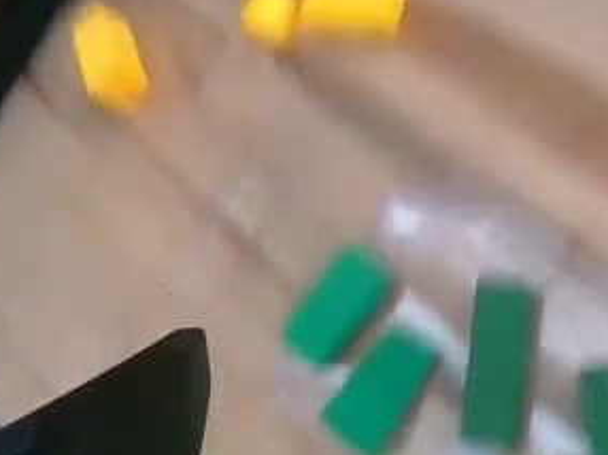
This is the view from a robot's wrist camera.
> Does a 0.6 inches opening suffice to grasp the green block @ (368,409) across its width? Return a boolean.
false
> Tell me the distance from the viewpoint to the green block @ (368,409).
13.2 inches
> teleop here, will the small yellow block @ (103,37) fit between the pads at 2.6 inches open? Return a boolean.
true
